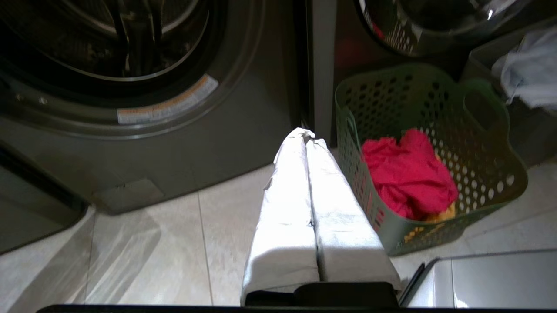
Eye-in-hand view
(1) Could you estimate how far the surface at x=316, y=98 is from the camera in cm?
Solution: approx. 76.3 cm
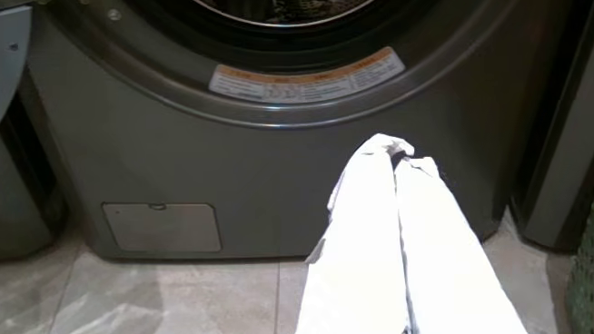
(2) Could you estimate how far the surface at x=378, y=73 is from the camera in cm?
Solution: approx. 74.4 cm
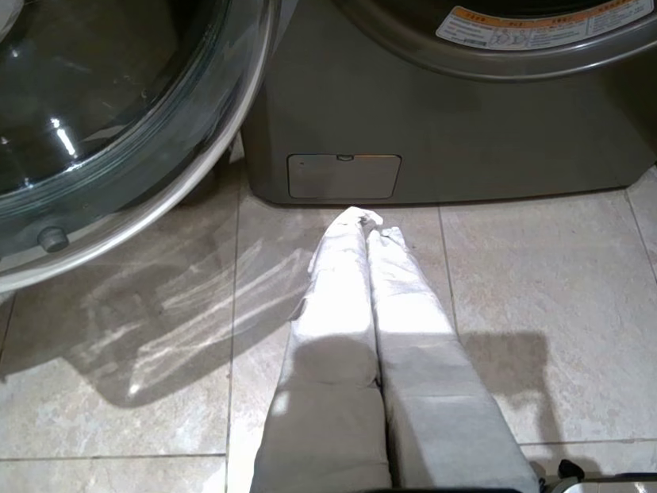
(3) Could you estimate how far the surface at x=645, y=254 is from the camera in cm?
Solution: approx. 84.2 cm
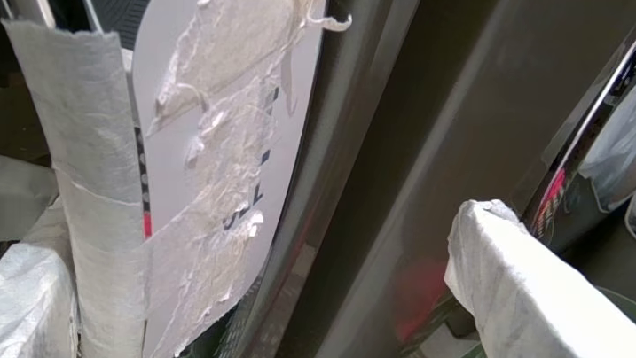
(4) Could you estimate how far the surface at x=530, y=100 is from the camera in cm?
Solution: approx. 25.2 cm
